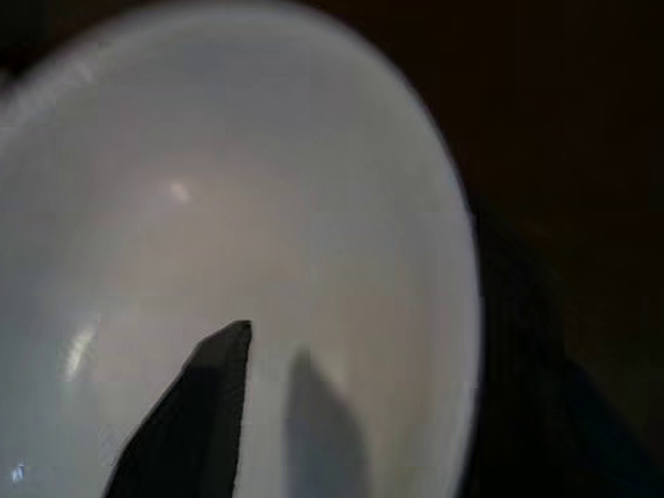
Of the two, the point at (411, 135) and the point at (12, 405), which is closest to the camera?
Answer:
The point at (411, 135), by the look of it.
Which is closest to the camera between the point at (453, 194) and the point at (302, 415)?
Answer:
The point at (453, 194).
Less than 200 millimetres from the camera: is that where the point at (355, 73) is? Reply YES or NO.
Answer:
YES
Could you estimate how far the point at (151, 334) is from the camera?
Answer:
151 millimetres or so.
